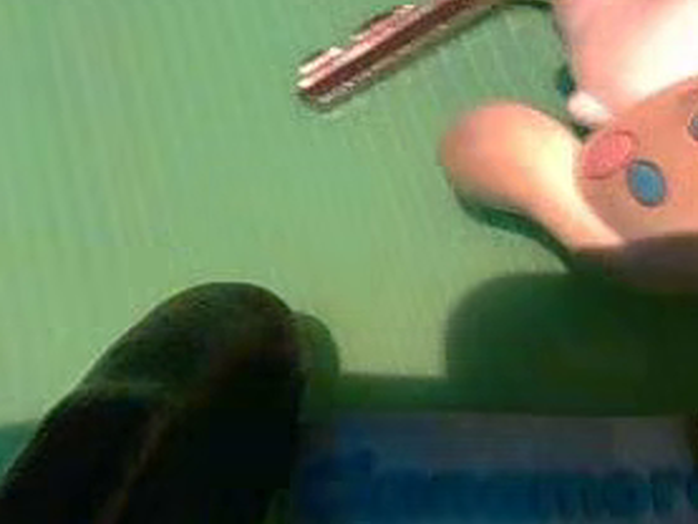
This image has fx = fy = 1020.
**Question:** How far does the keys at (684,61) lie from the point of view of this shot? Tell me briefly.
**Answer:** Depth: 9.8cm.

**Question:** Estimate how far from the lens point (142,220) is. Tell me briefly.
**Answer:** Around 12.3cm.

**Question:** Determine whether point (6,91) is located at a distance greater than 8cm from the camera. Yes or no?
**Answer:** Yes.

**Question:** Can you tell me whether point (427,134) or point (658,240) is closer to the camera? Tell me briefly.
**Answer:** point (658,240)

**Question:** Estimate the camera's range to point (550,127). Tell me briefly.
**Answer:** Around 10.3cm.

